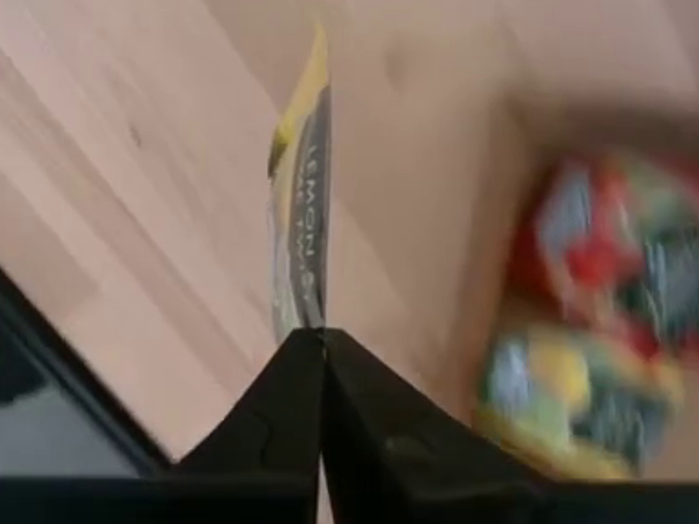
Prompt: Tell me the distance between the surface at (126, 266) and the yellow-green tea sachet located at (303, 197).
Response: about 203mm

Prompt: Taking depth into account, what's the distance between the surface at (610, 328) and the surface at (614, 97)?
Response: about 90mm

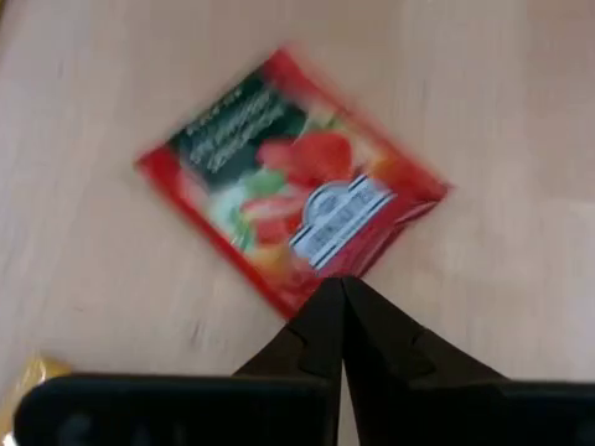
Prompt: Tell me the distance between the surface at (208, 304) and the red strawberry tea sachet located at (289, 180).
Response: about 45mm

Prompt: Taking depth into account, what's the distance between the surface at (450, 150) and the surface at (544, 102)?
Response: about 43mm

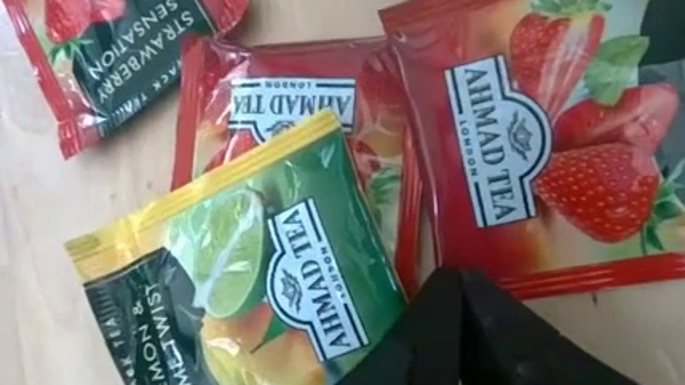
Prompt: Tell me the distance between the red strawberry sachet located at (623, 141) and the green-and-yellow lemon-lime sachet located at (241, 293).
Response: about 76mm

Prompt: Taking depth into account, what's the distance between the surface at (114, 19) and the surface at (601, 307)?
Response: about 127mm

